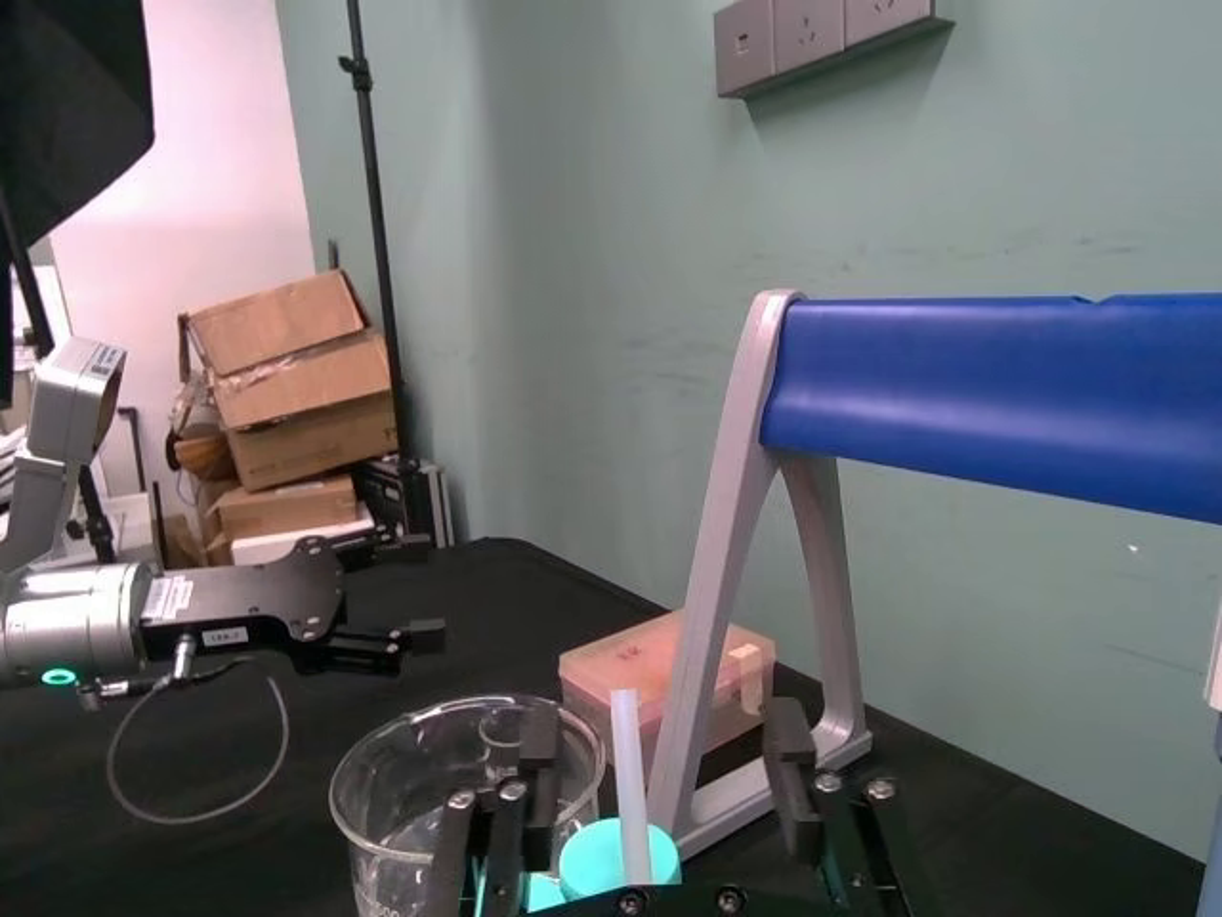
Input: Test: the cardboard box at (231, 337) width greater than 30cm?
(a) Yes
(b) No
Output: b
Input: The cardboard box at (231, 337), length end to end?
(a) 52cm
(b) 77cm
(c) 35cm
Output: c
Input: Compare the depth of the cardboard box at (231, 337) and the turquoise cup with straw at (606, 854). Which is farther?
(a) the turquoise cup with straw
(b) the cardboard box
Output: b
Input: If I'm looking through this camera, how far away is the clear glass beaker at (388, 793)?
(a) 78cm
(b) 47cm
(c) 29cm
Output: c
